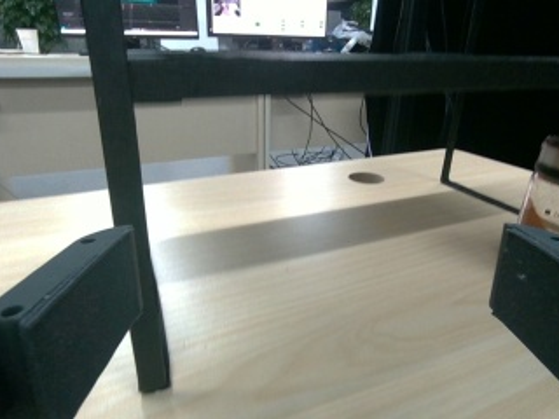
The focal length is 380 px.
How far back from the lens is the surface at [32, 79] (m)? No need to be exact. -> It's about 1.3 m away.
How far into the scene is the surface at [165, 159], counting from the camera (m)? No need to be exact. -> Roughly 1.5 m from the viewpoint.
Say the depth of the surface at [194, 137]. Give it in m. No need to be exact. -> 1.5 m.
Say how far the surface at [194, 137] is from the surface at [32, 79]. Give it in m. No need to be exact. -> Looks like 0.6 m.
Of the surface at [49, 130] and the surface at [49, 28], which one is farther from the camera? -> The surface at [49, 28], by depth.
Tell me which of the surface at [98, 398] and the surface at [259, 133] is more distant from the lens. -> My answer is the surface at [259, 133].
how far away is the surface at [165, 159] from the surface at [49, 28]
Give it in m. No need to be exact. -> Straight line: 2.1 m.
